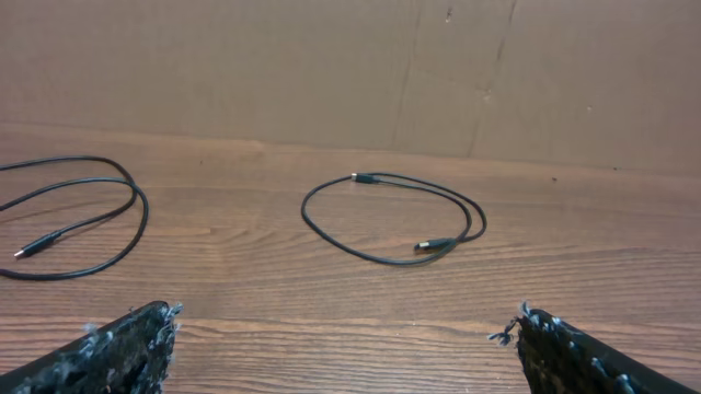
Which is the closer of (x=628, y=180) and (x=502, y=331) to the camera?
(x=502, y=331)

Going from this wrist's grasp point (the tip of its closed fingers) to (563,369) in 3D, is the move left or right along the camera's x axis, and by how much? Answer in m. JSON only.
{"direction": "right", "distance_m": 0.047}

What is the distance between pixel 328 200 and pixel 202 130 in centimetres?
28.0

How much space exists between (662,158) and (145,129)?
3.165ft

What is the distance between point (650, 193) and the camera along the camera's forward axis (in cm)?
61.1

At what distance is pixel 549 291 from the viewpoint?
36.4 centimetres

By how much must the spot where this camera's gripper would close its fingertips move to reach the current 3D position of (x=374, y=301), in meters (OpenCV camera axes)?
(0.021, 0.061, 0.231)

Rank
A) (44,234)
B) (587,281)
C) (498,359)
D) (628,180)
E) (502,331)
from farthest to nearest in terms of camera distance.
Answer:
(628,180), (587,281), (44,234), (502,331), (498,359)

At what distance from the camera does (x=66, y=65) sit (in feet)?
1.74

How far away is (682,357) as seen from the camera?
1.020ft

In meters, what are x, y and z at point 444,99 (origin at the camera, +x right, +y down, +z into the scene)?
(0.157, -0.167, 0.603)

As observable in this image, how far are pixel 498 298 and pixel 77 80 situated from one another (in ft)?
2.17

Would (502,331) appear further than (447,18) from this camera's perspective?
No

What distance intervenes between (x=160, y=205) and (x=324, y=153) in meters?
0.27

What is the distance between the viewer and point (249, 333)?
0.28 meters

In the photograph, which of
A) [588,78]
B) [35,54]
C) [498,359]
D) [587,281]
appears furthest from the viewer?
[588,78]

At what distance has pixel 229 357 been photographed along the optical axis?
0.858 ft

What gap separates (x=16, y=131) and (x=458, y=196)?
2.195 feet

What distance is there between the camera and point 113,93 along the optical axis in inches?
21.84

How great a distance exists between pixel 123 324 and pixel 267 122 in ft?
1.80

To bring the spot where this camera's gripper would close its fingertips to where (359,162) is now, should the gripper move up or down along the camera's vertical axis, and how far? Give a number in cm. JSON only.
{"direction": "up", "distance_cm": 9.1}

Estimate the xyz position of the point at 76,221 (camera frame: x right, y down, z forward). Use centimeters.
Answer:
(-29.1, 2.5, 37.1)

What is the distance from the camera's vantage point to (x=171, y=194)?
0.44 meters

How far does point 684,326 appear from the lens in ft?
1.13

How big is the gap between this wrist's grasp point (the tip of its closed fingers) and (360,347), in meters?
0.20

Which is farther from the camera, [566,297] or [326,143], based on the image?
[326,143]

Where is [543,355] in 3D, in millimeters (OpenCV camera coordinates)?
(46, 38, 84)
